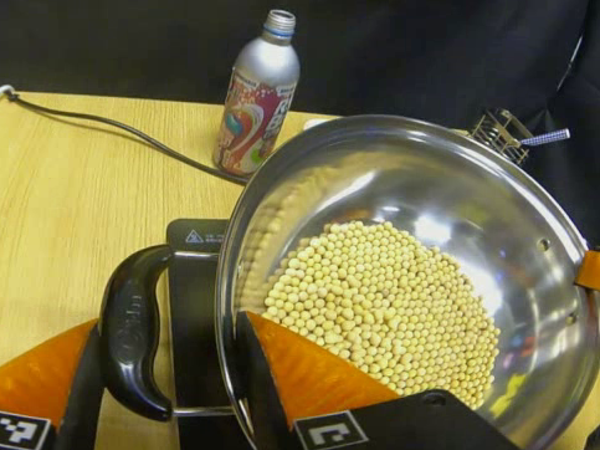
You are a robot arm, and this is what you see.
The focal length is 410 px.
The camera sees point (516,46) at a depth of 78.2 cm.
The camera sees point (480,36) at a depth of 72.8 cm.
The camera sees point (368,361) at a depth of 23.4 cm.
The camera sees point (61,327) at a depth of 24.1 cm.
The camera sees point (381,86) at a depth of 74.2 cm.
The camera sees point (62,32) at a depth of 43.0 cm.
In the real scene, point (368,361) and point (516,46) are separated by 92.4 cm, point to point.
